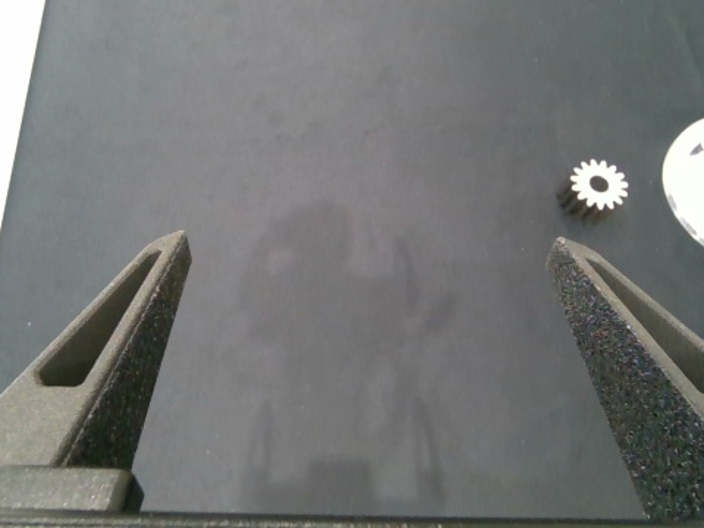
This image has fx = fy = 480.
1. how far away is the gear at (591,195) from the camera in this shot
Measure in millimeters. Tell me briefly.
The gear at (591,195) lies at roughly 355 mm from the camera.
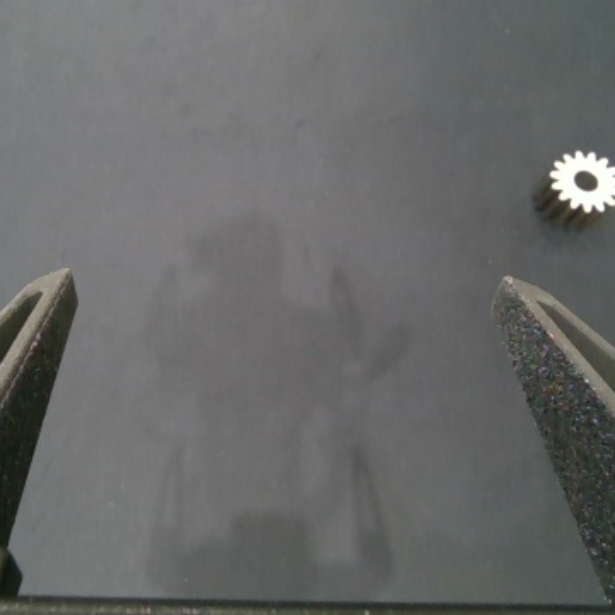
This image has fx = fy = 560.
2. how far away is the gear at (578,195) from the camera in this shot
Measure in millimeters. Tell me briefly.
The gear at (578,195) lies at roughly 336 mm from the camera.
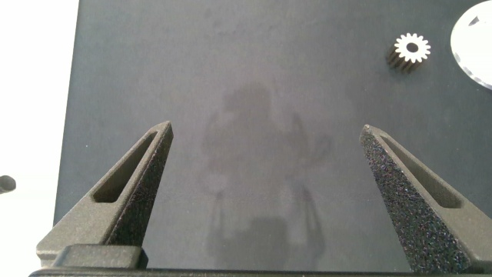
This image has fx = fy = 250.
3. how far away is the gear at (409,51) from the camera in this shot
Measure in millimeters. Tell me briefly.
The gear at (409,51) lies at roughly 323 mm from the camera.
